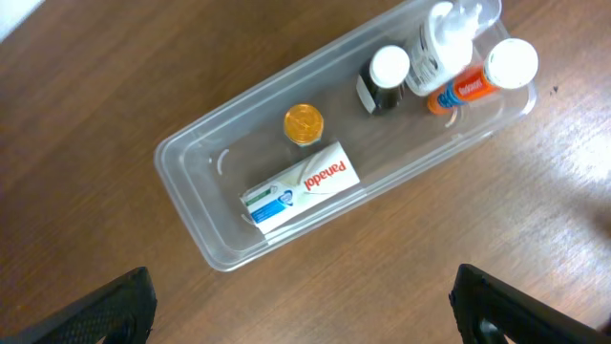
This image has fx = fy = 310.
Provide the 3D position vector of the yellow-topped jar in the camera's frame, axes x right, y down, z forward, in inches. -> (-0.1, -2.0, 12.3)
